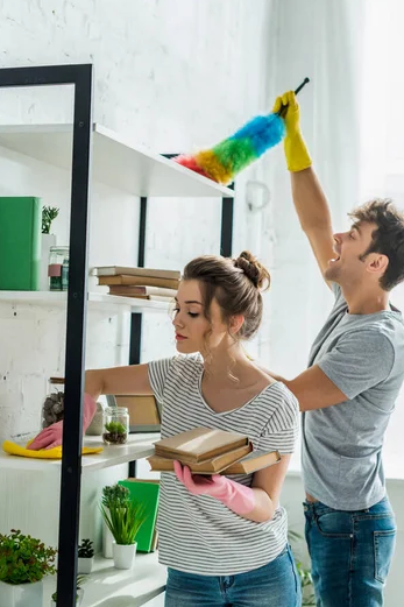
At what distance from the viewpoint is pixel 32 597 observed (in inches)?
69.5

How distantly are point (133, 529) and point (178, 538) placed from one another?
413 mm

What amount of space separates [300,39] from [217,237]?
0.89 m

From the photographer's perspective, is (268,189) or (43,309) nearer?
(43,309)

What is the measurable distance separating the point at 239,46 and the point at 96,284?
1392 millimetres

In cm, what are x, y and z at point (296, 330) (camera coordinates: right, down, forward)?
(36, 10, 350)

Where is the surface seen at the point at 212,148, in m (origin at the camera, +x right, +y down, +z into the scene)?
(0.03, -0.39, 2.29)

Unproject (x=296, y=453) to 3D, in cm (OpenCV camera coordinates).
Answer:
(36, 57, 347)

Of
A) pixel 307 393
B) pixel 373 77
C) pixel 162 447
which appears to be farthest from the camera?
pixel 373 77

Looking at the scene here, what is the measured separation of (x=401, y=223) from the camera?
224 centimetres

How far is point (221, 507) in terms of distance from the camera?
5.94 feet

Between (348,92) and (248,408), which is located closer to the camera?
(248,408)

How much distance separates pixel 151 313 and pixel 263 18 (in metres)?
1.35

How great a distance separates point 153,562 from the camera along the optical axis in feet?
7.51

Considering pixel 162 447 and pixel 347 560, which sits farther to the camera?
pixel 347 560

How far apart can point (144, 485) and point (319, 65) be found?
6.16ft

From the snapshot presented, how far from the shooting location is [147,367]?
79.0 inches

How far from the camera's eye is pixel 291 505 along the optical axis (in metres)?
3.36

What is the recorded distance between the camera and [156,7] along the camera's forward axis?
8.83 ft

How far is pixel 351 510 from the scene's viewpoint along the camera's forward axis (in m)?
2.20

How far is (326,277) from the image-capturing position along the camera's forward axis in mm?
2336

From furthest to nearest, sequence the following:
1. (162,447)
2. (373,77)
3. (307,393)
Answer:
(373,77) → (307,393) → (162,447)

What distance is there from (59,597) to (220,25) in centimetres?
215
